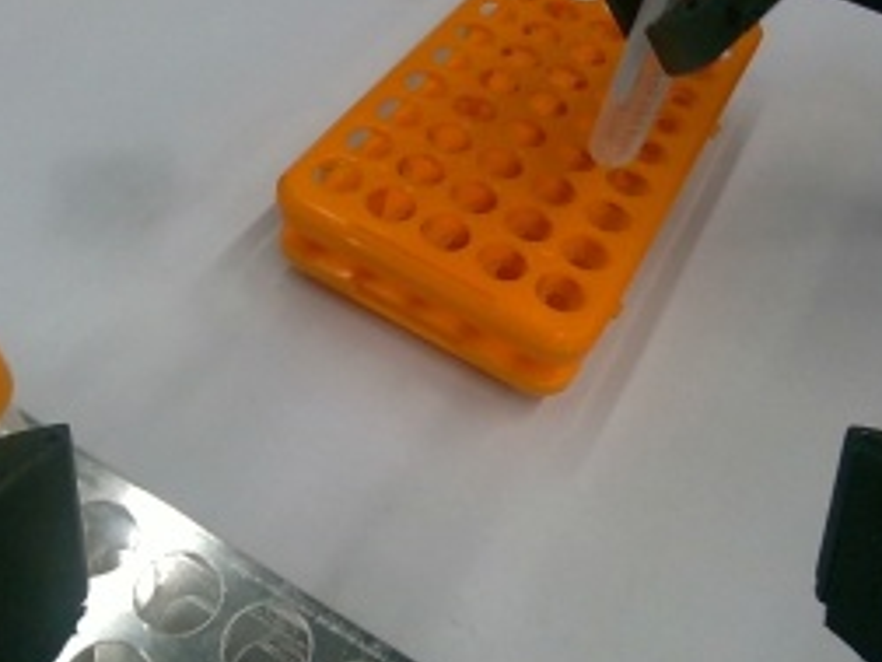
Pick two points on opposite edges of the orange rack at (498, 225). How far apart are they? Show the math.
Physical span ≈ 12.3 cm
Opposite edges: (389, 73), (661, 223)
Apparent span = √((661 − 389)² + (223 − 73)²) = 311 px
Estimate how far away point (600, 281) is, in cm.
26.2
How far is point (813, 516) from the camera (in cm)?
27.9
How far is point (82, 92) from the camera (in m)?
0.355
